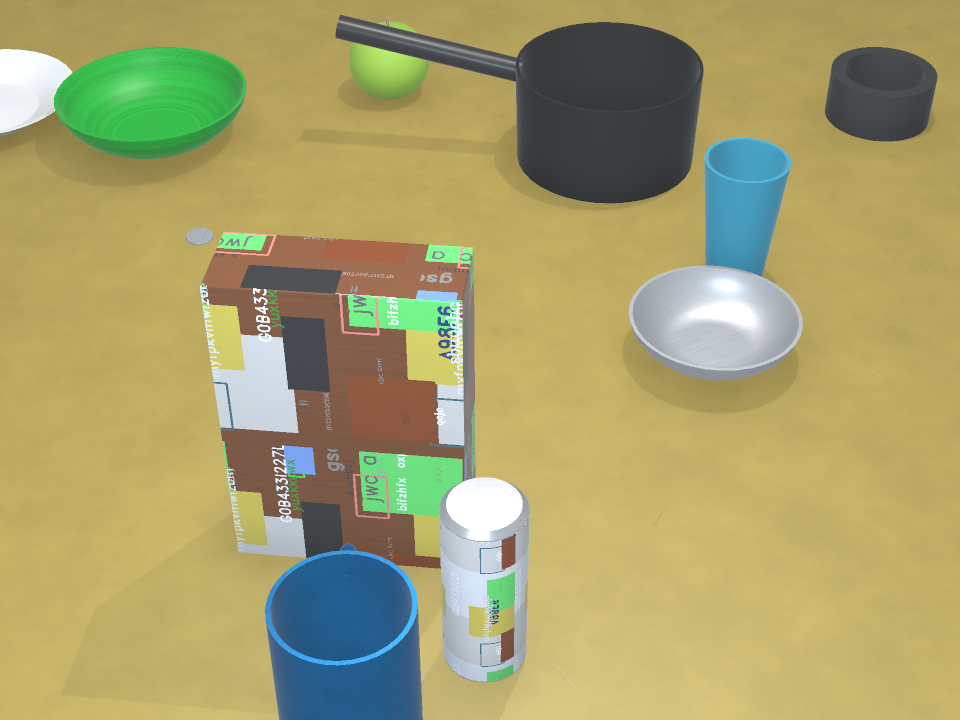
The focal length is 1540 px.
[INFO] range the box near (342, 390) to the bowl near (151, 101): 68 cm
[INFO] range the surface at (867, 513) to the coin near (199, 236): 62 cm
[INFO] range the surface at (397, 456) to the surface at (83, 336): 38 cm
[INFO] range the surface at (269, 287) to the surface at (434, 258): 10 cm
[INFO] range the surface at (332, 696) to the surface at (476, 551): 12 cm
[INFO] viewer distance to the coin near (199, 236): 135 cm
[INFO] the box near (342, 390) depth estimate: 95 cm
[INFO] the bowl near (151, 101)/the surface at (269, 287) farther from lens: the bowl near (151, 101)
